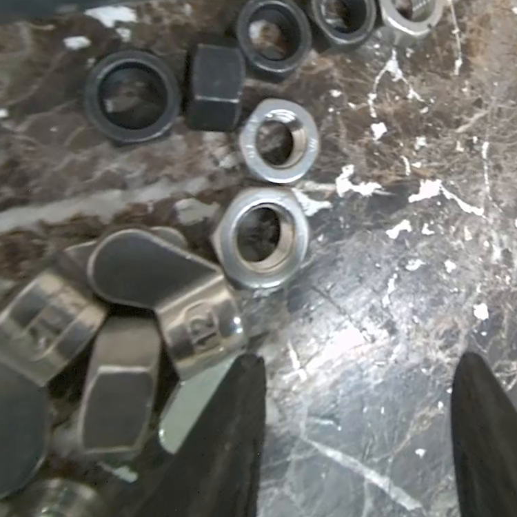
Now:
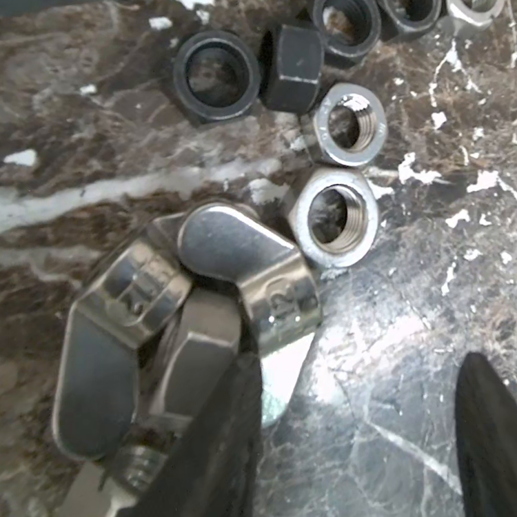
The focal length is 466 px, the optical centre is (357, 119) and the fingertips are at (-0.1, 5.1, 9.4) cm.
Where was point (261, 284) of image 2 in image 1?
[180, 309]
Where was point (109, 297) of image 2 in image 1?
[16, 331]
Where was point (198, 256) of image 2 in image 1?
[111, 285]
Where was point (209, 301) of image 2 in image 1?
[125, 329]
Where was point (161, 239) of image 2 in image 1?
[74, 269]
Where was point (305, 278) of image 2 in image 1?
[226, 301]
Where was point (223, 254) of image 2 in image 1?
[139, 281]
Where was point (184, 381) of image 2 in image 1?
[102, 412]
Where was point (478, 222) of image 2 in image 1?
[421, 232]
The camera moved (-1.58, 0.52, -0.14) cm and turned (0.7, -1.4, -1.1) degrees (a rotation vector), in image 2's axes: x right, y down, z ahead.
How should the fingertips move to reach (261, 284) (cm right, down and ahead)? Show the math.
In image 1: (180, 309)
Lens distortion: small
With the camera's turn undone = (180, 309) rotated by (-0.7, 1.4, 1.1) degrees = (188, 311)
Parallax in x = 188 - 261 = -73 px
Pixels from centre = 188 - 357 = -169 px
Depth = (focal length · move right - pixels from centre · move ahead) / parallax = (466 · (-1.58) - (-169) · (-0.14)) / (-73) = (-736.28 - 23.66) / (-73) = -759.94 / (-73) = 10.4 cm
Right of the camera ≈ -2.1 cm
Down from the camera ≈ 3.4 cm
From the fingertips = (right, down, depth) - fingertips = (-2.1, 3.4, 10.4) - (-0.1, 5.1, 9.4) = (-2.0, -1.7, 1.0) cm
Between the fingers? no
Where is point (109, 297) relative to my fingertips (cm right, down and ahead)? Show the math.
In image 1: (16, 331)
Lens distortion: small
With the camera's turn undone = (16, 331) rotated by (-0.7, 1.4, 1.1) degrees = (27, 328)
Parallax in x = 27 - 109 = -82 px
Pixels from centre = 27 - 357 = -330 px
Depth = (focal length · move right - pixels from centre · move ahead) / parallax = (466 · (-1.58) - (-330) · (-0.14)) / (-82) = (-736.28 - 46.2) / (-82) = -782.48 / (-82) = 9.5 cm
Right of the camera ≈ -5.1 cm
Down from the camera ≈ 3.4 cm
From the fingertips = (right, down, depth) - fingertips = (-5.1, 3.4, 9.5) - (-0.1, 5.1, 9.4) = (-5.0, -1.7, 0.1) cm
Between the fingers? maybe
